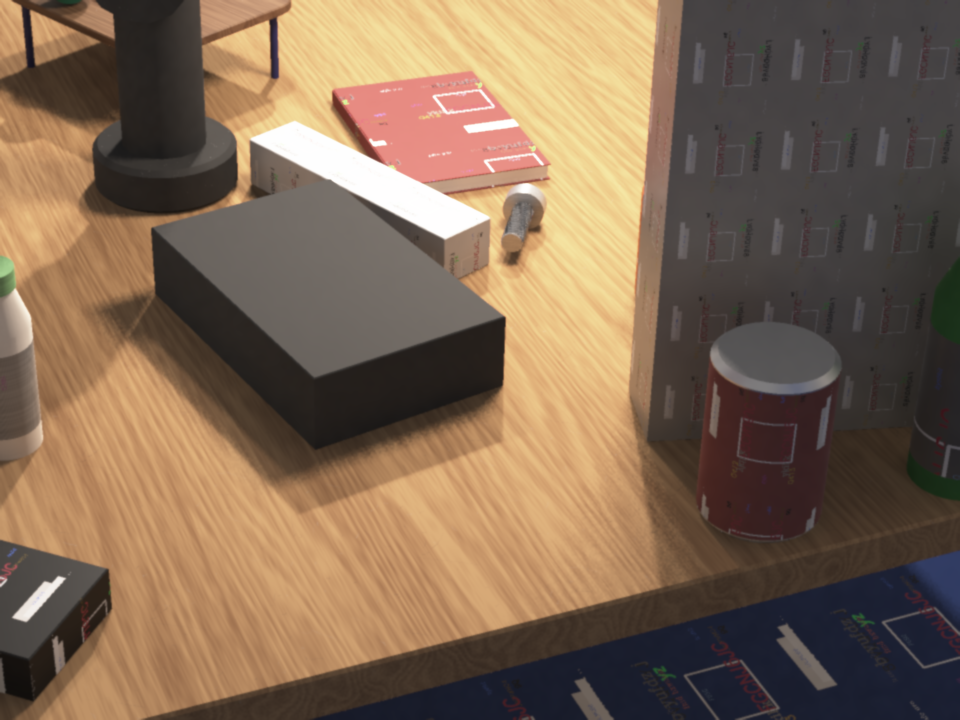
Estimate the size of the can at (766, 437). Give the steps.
Actual size ≈ 12.7 cm
Opposite edges: (755, 542), (779, 323)
Size in the image = √((779 − 755)² + (542 − 323)²) = 220 px
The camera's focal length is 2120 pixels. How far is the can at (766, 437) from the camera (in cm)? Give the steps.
Depth = focal length × actual size / size in the image = 2120 × 12.7 / 220 = 122.4 cm
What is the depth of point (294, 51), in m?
1.795
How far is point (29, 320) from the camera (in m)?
1.254
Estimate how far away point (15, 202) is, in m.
1.557
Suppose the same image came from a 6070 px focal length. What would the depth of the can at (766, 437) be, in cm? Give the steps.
Depth = focal length × actual size / size in the image = 6070 × 12.7 / 220 = 350.4 cm
